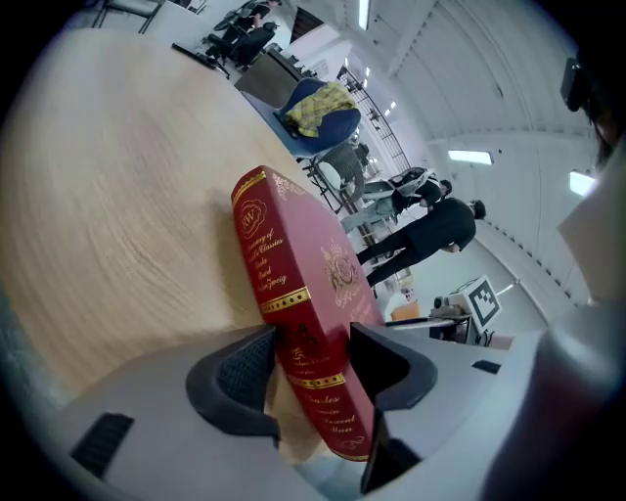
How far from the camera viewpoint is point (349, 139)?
71.8 cm

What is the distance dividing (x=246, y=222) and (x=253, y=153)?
0.628 ft

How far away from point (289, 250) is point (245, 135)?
0.877 feet

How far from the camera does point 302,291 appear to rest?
0.090 m

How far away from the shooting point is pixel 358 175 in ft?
3.754

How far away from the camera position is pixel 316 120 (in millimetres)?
663

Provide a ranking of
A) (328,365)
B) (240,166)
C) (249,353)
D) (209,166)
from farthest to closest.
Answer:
(240,166) → (209,166) → (328,365) → (249,353)

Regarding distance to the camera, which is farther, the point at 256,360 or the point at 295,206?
the point at 295,206

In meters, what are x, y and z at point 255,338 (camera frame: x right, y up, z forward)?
(-0.029, -0.044, 0.068)

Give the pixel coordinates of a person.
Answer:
(441, 230)

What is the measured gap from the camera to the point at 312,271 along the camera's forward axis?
101 millimetres

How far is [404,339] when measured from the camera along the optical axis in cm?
6.2

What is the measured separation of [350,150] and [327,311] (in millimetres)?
1300

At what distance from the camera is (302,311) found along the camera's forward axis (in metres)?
0.089

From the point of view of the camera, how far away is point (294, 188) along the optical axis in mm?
126

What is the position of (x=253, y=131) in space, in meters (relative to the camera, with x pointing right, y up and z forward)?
(-0.123, 0.257, 0.248)

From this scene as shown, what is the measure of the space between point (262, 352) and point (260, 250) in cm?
6.5

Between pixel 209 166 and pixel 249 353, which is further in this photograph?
pixel 209 166
